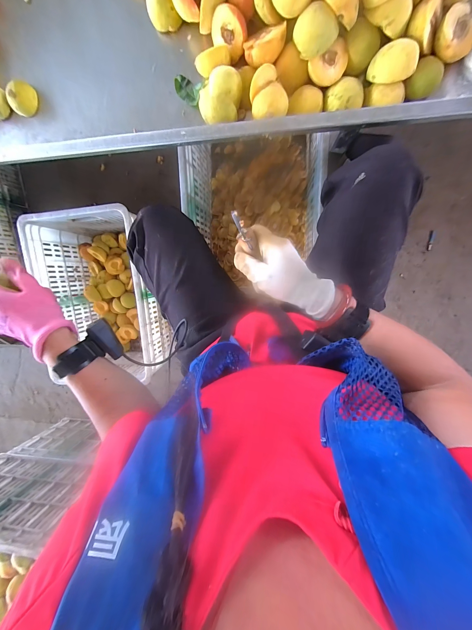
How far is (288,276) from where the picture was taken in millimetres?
287

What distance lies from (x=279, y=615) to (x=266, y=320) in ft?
1.068

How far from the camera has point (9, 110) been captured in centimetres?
50.0

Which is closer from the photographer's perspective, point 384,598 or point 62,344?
point 384,598

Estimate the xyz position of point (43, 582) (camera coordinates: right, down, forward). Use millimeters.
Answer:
(-125, 173, 149)

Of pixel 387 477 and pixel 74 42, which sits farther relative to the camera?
pixel 74 42

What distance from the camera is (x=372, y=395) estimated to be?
0.763 ft

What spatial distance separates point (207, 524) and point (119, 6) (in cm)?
79.7

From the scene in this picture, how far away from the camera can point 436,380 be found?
0.852 feet

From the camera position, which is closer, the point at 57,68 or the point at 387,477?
the point at 387,477

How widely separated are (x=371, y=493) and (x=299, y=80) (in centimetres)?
56.1

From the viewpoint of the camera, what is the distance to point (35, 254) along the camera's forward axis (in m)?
0.721

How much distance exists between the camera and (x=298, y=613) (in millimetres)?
128

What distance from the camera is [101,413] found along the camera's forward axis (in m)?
0.357

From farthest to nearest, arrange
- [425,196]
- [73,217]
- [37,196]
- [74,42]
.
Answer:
[37,196], [425,196], [73,217], [74,42]

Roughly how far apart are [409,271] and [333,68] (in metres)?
0.668

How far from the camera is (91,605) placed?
0.136 metres

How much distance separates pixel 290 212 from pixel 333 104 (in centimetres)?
35.4

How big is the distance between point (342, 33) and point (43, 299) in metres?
0.603

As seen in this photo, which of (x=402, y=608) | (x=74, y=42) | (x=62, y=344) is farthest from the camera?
(x=74, y=42)

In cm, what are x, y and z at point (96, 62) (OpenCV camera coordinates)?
(-27.5, -49.9, 45.3)

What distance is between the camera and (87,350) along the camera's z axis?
360 mm

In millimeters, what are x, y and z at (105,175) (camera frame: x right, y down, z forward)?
(-504, -535, 883)
